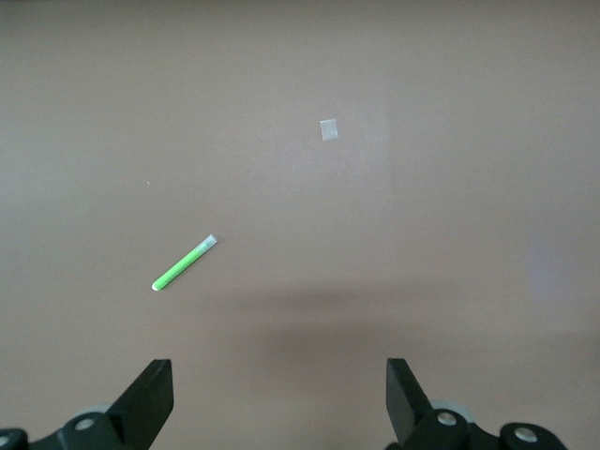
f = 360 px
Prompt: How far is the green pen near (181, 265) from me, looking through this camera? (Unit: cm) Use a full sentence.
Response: The distance between the lens and the green pen near (181, 265) is 58.3 centimetres.

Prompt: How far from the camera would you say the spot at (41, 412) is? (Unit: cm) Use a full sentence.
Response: In this image, the depth of the spot at (41, 412) is roughly 62.4 centimetres.

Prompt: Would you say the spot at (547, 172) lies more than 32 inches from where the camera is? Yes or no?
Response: No

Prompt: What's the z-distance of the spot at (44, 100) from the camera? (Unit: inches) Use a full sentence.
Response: In this image, the depth of the spot at (44, 100) is roughly 23.3 inches.

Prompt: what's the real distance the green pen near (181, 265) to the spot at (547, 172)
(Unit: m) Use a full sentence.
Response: Measured in 3D, the distance from the green pen near (181, 265) to the spot at (547, 172) is 0.583 metres.

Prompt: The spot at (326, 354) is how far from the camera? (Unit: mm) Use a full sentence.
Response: The z-distance from the camera to the spot at (326, 354) is 582 millimetres.

